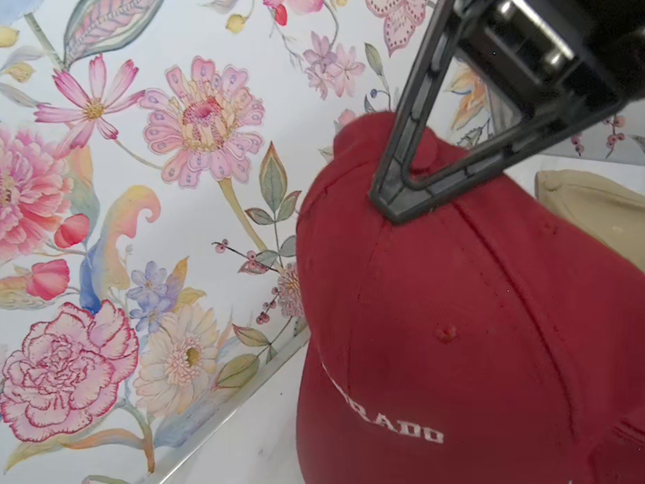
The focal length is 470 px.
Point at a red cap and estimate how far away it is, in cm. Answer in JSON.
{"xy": [495, 338], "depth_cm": 16.3}
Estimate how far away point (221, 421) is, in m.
0.601
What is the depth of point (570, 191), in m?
0.489
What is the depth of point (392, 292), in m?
0.170
